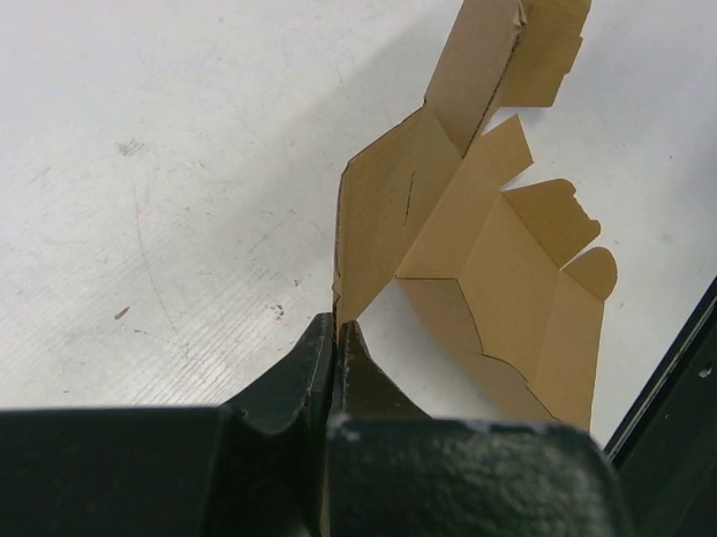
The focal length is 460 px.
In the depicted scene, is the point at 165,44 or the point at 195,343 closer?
the point at 195,343

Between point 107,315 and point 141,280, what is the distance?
0.033m

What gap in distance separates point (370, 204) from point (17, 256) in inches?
11.75

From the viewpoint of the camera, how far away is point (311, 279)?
0.352m

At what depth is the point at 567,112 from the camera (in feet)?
1.432

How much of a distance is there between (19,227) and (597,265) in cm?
43.6

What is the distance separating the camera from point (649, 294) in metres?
0.406

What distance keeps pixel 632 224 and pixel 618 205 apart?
0.069ft

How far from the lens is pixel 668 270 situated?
41.6cm

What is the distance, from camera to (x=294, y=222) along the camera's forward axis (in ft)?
1.183

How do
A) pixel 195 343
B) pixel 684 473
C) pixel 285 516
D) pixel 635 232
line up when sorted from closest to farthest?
pixel 285 516
pixel 195 343
pixel 684 473
pixel 635 232

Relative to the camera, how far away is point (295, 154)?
37.5cm

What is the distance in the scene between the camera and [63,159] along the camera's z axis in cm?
33.8

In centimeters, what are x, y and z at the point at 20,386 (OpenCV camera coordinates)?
(-22.8, 8.0, 29.8)

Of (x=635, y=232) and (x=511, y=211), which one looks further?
(x=635, y=232)

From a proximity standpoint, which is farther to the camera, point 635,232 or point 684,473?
point 635,232

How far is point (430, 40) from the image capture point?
1.401ft

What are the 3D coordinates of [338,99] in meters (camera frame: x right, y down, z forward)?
(-0.018, -0.146, 0.394)

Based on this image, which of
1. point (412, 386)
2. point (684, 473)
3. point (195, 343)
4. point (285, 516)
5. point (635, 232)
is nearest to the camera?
point (285, 516)

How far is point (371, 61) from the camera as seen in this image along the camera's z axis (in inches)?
16.12

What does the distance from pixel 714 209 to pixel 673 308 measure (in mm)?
118

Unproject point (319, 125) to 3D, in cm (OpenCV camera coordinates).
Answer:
(-3.3, -12.1, 38.5)

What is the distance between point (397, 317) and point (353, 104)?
0.618 ft
